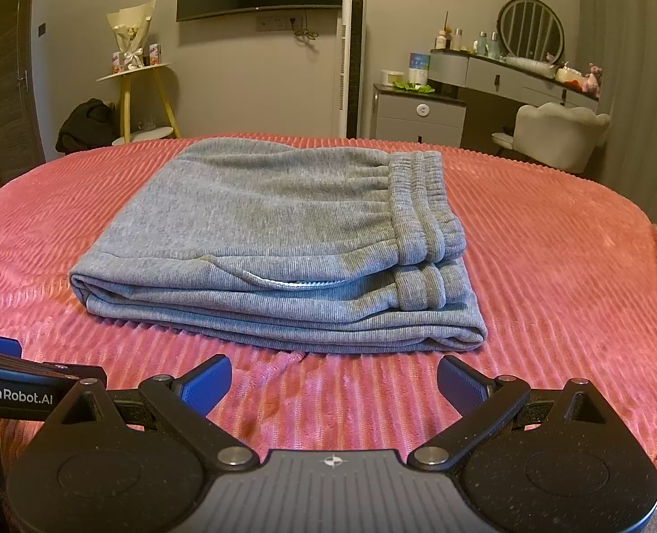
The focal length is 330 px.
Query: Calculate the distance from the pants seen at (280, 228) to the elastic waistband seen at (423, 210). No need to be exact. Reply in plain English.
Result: They're about 12 cm apart.
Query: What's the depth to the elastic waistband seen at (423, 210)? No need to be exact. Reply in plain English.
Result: The depth is 28 cm.
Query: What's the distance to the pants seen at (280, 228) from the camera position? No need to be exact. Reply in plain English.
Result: It's roughly 29 cm from the lens.
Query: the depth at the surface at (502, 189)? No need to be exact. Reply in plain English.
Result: Close to 48 cm.
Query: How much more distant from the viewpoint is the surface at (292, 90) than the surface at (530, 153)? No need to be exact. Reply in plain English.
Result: 52 cm, approximately.
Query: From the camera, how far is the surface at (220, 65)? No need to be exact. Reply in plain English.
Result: Depth: 163 cm.
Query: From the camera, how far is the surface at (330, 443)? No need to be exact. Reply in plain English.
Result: Around 18 cm.
